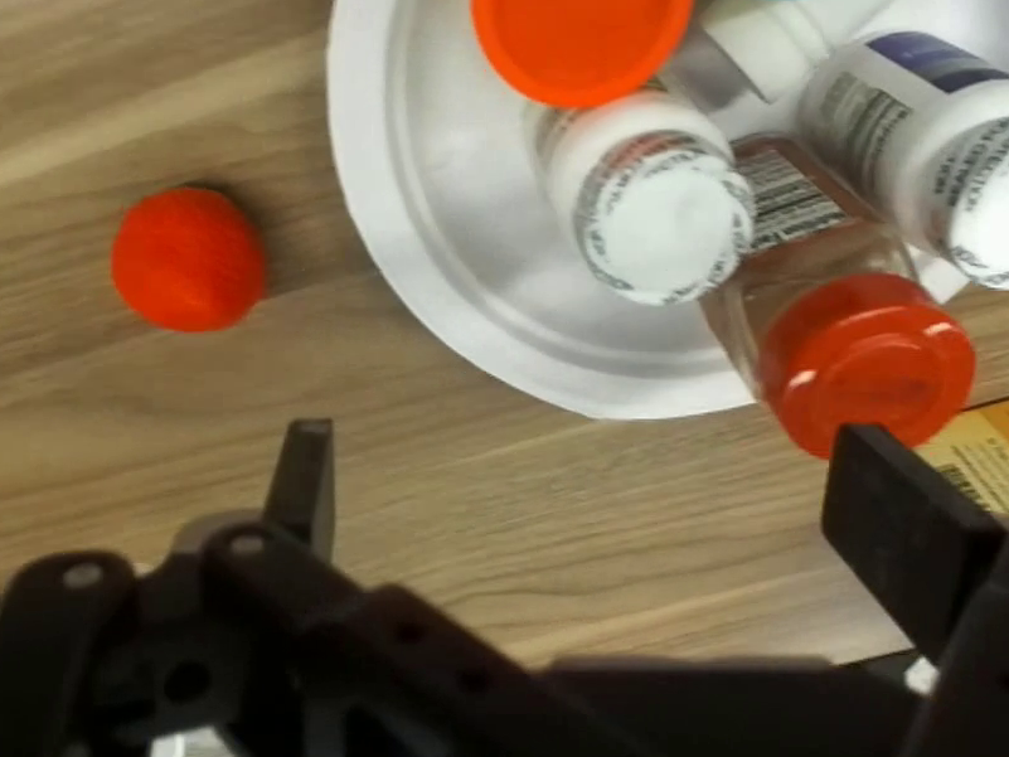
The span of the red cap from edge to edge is 4.2 centimetres.
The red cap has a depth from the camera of 20.3 centimetres.
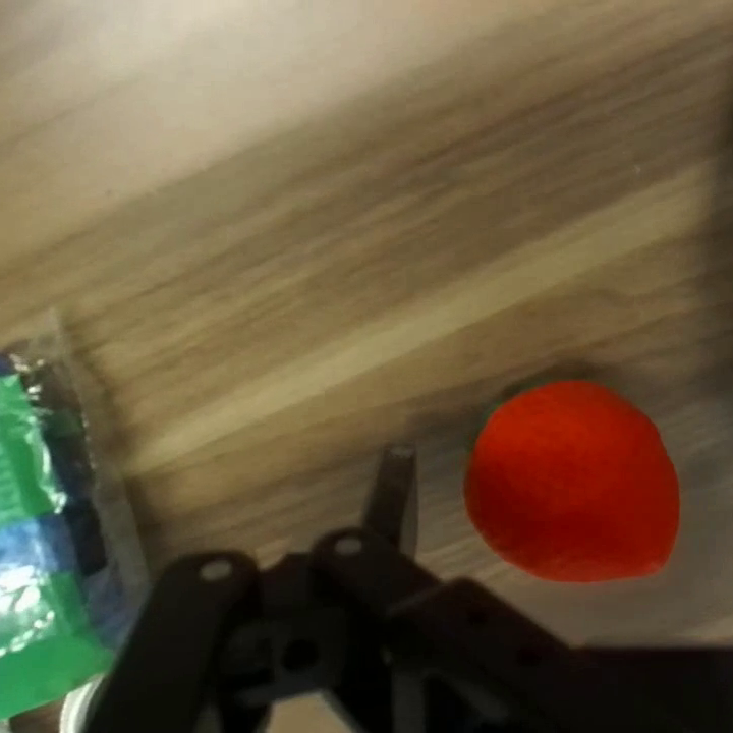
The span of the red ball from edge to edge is 4.4 centimetres.
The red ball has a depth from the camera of 14.4 centimetres.
